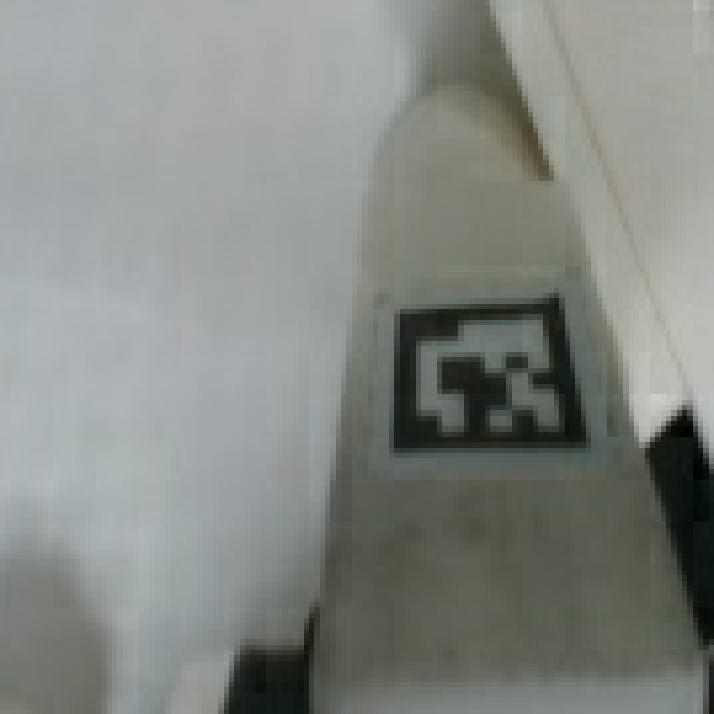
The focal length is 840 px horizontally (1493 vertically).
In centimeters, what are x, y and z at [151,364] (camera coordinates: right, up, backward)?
(-3.6, -0.1, -15.4)

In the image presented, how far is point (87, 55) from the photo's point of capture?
141 mm

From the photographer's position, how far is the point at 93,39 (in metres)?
0.141

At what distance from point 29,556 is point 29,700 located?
1.8 centimetres

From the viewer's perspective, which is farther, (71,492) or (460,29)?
(71,492)

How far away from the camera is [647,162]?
0.391 feet

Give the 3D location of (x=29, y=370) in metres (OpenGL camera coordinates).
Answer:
(-0.057, -0.001, -0.155)

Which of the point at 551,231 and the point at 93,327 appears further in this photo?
the point at 93,327

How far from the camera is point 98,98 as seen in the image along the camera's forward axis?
0.143 metres

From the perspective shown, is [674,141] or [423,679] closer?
[423,679]

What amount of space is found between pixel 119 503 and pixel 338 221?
50 mm

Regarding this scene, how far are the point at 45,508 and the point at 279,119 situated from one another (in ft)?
0.196

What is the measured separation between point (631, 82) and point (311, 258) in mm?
59

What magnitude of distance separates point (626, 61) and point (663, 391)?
0.102ft

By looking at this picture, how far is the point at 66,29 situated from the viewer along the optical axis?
0.140 m

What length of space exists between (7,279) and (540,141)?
0.092 m

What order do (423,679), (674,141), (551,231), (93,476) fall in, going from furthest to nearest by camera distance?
(93,476) → (674,141) → (551,231) → (423,679)

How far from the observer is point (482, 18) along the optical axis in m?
0.138

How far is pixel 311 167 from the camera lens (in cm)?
14.5

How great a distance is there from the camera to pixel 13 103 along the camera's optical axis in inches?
5.64

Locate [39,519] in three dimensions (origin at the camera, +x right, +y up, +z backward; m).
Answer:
(-0.057, -0.016, -0.161)

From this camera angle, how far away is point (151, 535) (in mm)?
162

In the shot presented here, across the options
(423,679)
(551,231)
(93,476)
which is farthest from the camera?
(93,476)
